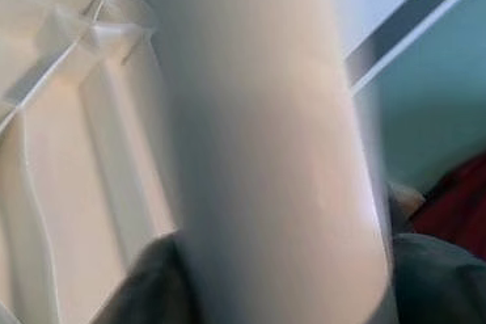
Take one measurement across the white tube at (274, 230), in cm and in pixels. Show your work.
Real size ≈ 2.8 cm
Endpoints: (184, 246), (377, 213)
Apparent size = √((377 - 184)² + (246 - 213)²) = 196 px
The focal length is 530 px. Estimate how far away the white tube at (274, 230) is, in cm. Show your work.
Distance = focal length · real size / apparent size = 530 · 2.8 / 196 = 7.6 cm
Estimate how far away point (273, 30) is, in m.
0.071
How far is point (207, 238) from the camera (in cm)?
7.6
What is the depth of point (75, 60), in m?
0.348
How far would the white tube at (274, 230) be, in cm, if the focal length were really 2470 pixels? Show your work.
Distance = focal length · real size / apparent size = 2470 · 2.8 / 196 = 35.3 cm
